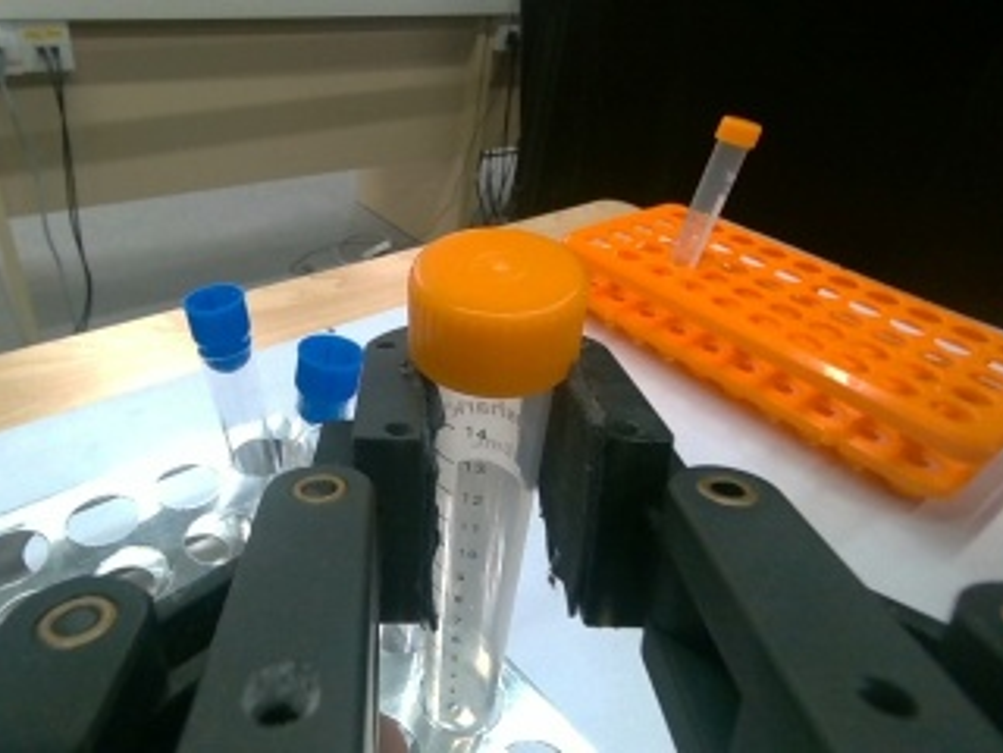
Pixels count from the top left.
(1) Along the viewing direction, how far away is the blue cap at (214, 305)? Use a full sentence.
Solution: Relative to the camera, the blue cap at (214, 305) sits at a depth of 172 mm.
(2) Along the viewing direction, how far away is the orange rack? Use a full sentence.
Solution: Relative to the camera, the orange rack sits at a depth of 315 mm.
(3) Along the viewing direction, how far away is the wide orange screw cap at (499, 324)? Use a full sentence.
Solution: Relative to the camera, the wide orange screw cap at (499, 324) sits at a depth of 85 mm.
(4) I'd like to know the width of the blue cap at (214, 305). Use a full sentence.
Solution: The blue cap at (214, 305) is approximately 14 mm in width.
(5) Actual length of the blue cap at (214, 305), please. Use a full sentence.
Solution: Measured along its longest side, the blue cap at (214, 305) is about 22 mm.
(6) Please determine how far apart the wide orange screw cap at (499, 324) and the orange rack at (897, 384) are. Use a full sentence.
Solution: The distance from the wide orange screw cap at (499, 324) to the orange rack at (897, 384) is 317 mm.
